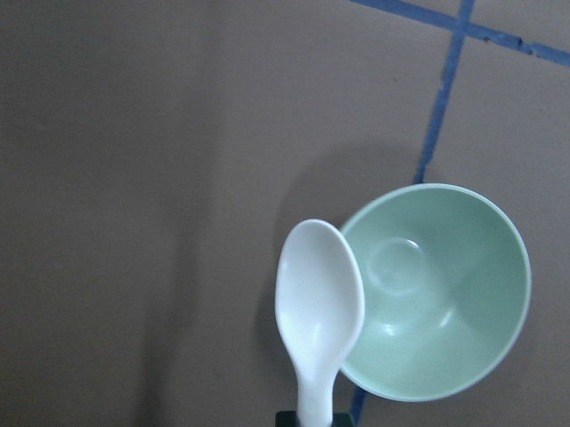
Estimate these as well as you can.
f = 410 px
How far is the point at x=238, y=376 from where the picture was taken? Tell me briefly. About 30.7 cm.
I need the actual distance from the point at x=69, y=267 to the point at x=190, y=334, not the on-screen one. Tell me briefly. Around 9.6 cm, point to point.
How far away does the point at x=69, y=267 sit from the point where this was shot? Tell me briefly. Around 28.7 cm.
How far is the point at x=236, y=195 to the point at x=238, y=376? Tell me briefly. roughly 13.5 cm
